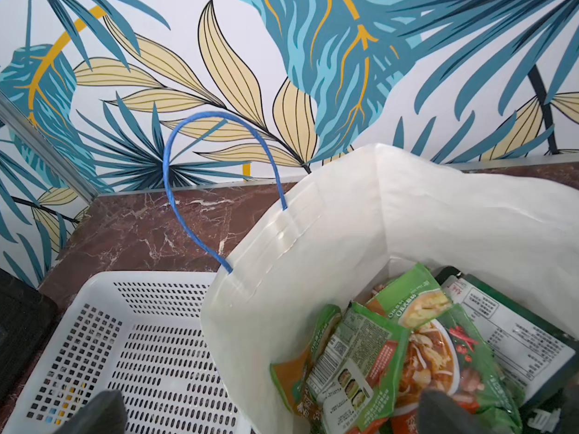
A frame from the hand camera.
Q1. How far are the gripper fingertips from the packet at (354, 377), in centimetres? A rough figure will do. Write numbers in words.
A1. Twenty-seven centimetres

